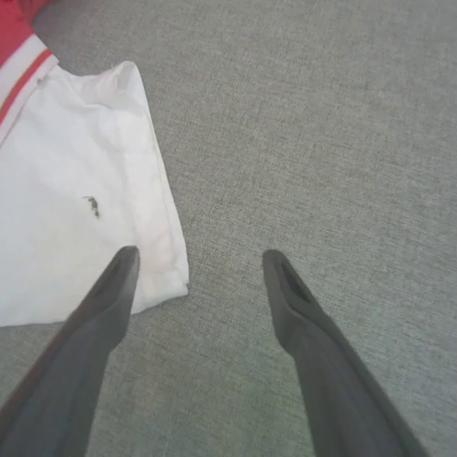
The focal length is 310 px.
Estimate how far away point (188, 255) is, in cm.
14.0
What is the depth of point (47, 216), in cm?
14.6
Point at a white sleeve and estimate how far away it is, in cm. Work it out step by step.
Location: (49, 191)
Edges: (33, 90), (57, 321)
Span in the image = √((57 − 33)² + (321 − 90)²) = 232 px
True span ≈ 11.5 cm
Distance from the camera = focal length × true span ÷ span in the image = 310 × 11.5 ÷ 232 = 15.4 cm
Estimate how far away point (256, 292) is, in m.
0.135
